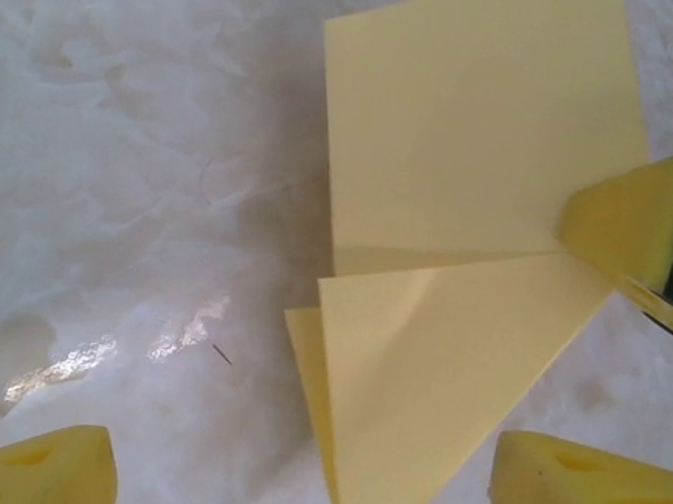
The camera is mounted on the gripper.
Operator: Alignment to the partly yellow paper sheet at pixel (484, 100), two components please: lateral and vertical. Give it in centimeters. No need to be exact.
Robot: 5 to the right, then 3 up
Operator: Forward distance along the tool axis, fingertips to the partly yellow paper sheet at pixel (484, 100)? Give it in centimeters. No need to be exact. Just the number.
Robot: 11
